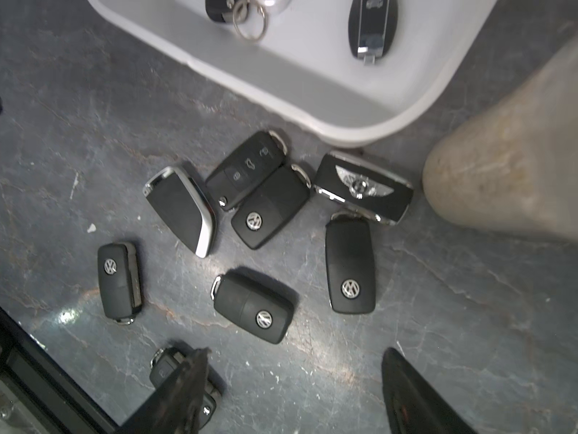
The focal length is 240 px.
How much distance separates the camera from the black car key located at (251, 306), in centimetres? About 18.8 cm from the camera.
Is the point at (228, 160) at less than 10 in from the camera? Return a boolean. True
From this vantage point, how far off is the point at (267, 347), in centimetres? Somewhere near 20.4 cm.
